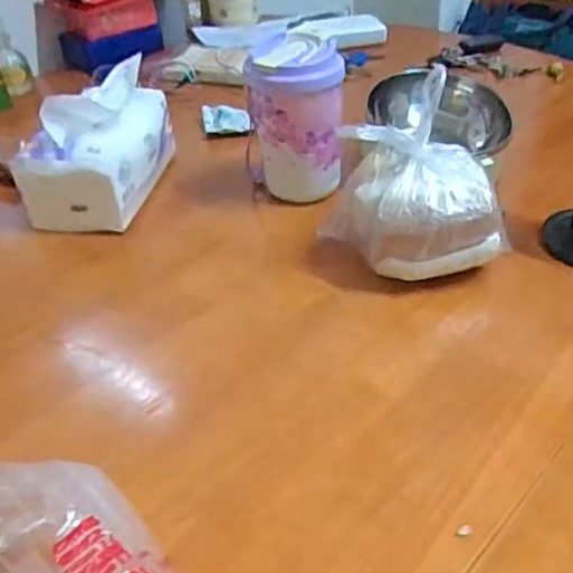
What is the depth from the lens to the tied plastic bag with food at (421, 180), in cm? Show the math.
Opposite edges: (430, 69), (504, 253)
True span across the view ≈ 16.0 cm
Span in pixels = √((504 − 430)² + (253 − 69)²) = 198 px
Focal length ≈ 670 px
Depth = focal length × true span ÷ span in pixels = 670 × 16.0 ÷ 198 = 54.1 cm
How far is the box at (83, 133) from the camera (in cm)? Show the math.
Opposite edges: (123, 60), (121, 233)
True span across the view ≈ 16.4 cm
Span in pixels = √((123 − 121)² + (233 − 60)²) = 173 px
Depth = focal length × true span ÷ span in pixels = 670 × 16.4 ÷ 173 = 63.5 cm
